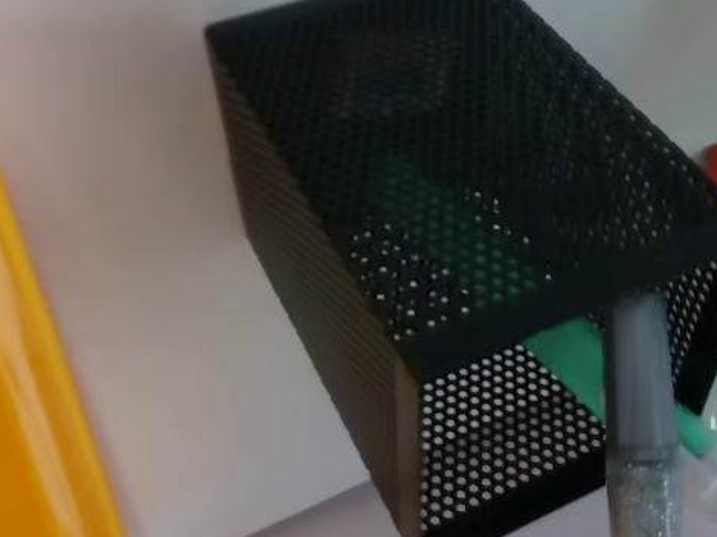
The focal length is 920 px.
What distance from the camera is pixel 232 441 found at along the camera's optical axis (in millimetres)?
325

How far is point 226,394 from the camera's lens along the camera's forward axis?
1.005ft

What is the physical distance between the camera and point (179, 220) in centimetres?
24.8

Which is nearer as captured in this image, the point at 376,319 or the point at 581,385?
the point at 376,319

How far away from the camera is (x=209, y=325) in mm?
280

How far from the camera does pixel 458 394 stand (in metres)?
0.220

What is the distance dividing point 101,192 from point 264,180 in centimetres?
5.0

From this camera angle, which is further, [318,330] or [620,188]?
[318,330]

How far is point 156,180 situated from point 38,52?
4.6cm

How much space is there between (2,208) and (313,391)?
0.632 feet

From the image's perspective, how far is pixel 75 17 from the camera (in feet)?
0.648

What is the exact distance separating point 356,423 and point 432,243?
5.7 centimetres

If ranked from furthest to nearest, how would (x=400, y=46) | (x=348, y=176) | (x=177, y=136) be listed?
(x=177, y=136) > (x=400, y=46) > (x=348, y=176)

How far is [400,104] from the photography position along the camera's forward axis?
188mm

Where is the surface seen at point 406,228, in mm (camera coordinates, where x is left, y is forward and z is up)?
(-9, 165, 7)

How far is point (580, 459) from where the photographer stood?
0.208 m

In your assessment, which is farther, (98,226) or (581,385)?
(98,226)

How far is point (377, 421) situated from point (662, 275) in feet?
0.201

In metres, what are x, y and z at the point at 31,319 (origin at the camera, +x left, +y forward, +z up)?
(0.048, 0.142, -0.007)

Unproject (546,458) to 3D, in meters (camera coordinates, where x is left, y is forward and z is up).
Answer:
(-0.043, 0.208, -0.043)

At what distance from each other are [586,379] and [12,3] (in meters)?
0.146

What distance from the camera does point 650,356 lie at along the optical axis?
151 millimetres

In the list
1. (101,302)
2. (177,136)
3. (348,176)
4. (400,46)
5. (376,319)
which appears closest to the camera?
(376,319)
